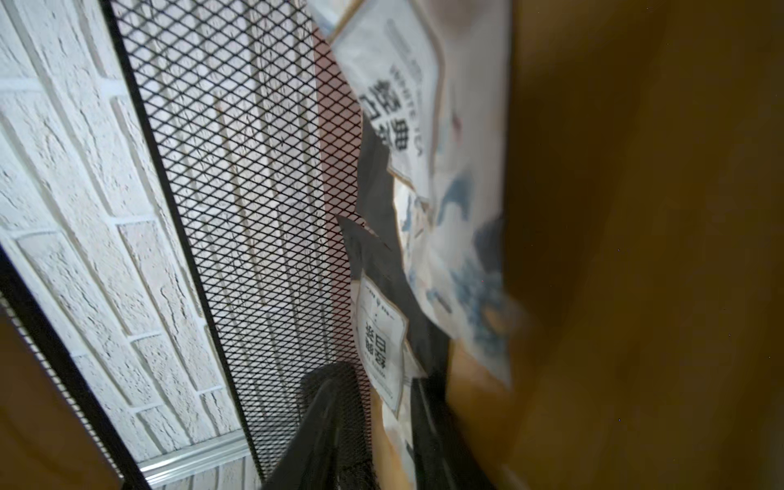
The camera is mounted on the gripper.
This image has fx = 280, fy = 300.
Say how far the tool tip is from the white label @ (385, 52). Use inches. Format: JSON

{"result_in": 3.7}

